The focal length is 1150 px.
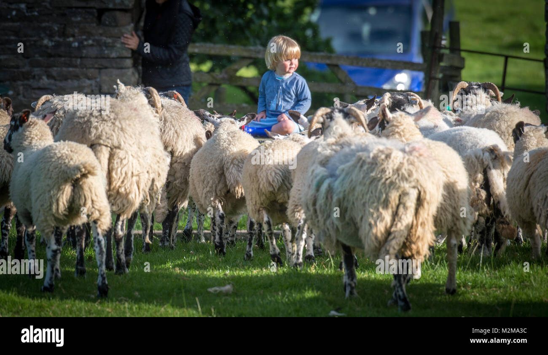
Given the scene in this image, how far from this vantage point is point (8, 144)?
11211mm

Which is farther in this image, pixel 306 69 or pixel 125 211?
pixel 306 69

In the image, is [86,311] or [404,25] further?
[404,25]

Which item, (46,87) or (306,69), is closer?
(46,87)

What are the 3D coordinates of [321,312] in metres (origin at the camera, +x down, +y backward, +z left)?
(1.04, -8.86, -0.37)

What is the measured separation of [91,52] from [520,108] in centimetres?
718

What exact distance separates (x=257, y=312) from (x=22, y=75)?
36.1 ft

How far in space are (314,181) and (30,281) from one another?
297 cm

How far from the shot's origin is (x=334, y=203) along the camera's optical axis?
8.89 metres

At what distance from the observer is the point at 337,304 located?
30.2 feet

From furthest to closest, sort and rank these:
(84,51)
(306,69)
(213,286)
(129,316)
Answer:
(306,69) → (84,51) → (213,286) → (129,316)

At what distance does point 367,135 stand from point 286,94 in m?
5.23

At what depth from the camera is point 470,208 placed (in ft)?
32.5

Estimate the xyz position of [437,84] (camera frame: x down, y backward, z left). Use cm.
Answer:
(-201, -2477, -353)

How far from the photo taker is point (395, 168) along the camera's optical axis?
27.2ft

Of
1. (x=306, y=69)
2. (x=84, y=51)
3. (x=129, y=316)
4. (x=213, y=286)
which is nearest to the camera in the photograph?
(x=129, y=316)

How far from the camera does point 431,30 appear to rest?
1012 inches

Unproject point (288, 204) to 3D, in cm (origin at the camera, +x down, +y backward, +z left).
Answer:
(25, -1091, -14)

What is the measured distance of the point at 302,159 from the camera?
1105 cm

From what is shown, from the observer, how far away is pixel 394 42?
1404 inches

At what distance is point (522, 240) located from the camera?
555 inches

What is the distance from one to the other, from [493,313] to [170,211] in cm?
633

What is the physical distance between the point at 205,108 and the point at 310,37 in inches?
302
